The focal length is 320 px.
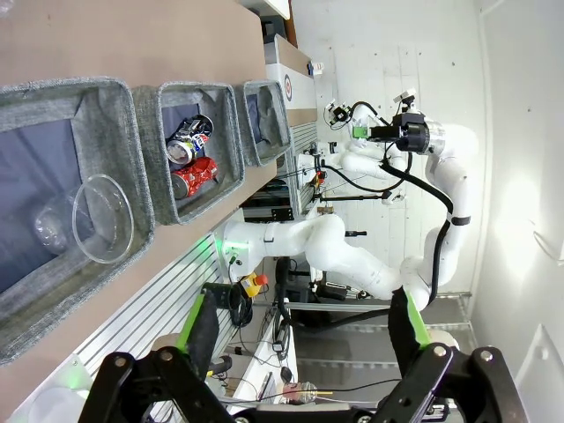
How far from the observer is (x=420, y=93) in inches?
132.32

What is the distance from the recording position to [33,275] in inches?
11.12

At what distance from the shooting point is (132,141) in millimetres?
359

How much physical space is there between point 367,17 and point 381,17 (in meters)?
0.161

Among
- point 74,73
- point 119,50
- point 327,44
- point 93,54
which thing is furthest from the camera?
point 327,44

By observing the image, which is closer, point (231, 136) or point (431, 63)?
point (231, 136)

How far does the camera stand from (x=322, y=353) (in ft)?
11.105

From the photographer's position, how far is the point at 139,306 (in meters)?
0.665

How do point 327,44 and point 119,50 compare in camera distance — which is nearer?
point 119,50

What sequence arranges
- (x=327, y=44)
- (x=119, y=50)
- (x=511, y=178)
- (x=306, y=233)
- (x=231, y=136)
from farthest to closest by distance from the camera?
1. (x=327, y=44)
2. (x=511, y=178)
3. (x=306, y=233)
4. (x=231, y=136)
5. (x=119, y=50)

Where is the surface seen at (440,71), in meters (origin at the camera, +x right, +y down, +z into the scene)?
(1.851, -1.718, 3.195)

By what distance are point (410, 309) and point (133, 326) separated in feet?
2.236

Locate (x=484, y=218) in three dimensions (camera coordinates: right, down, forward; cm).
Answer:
(254.9, 1.3, 351.2)

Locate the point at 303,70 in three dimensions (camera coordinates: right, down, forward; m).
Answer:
(0.164, -1.213, 2.445)

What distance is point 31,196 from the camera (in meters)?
0.284

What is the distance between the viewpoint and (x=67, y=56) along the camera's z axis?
0.315 m

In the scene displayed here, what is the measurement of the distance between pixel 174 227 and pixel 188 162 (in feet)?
0.414

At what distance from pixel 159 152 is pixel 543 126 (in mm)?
2916

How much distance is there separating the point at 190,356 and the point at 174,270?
75.1 cm

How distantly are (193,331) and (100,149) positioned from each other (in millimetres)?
363

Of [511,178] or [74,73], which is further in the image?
[511,178]

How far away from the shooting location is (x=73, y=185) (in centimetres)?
34.6

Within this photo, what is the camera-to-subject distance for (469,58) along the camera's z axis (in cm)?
301.6
